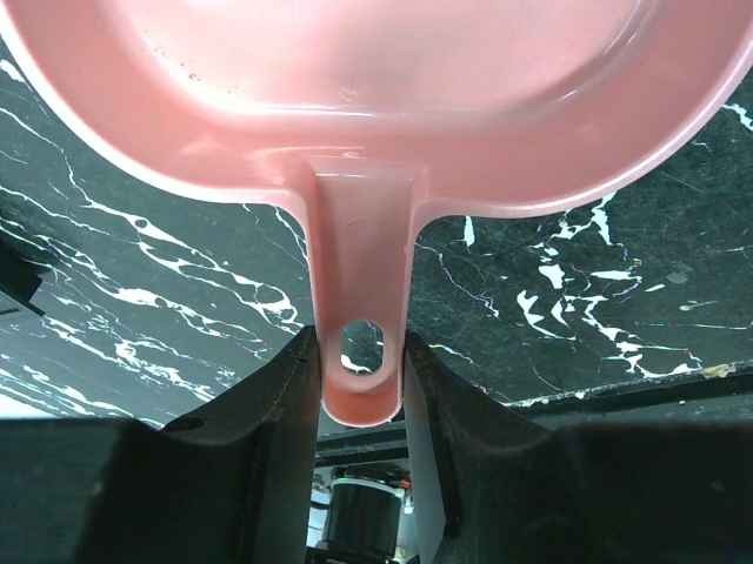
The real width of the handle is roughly 25 mm.
